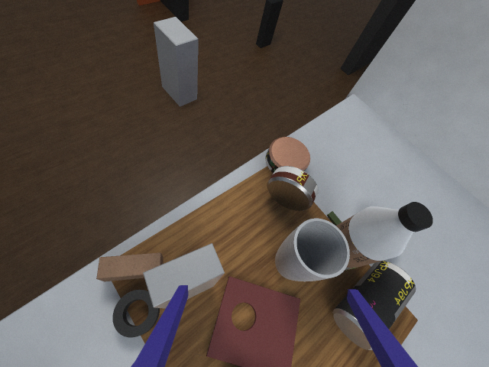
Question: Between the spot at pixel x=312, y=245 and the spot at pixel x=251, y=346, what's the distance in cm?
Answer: about 17.0 cm

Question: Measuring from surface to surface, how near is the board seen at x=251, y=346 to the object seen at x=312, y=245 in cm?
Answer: about 2.2 cm

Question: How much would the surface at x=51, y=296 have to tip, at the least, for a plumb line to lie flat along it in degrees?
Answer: about 90 deg

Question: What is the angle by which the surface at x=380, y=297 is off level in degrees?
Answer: about 19 deg

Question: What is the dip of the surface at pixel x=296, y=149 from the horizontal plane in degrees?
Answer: about 0 deg

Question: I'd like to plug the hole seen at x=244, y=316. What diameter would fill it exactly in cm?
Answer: about 3.7 cm

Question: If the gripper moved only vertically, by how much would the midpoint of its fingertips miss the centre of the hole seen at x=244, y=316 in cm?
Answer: about 3.2 cm

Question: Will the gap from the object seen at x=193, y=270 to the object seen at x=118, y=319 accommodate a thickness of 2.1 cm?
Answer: no

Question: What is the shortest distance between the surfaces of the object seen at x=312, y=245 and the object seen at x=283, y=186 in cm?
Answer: about 4.9 cm

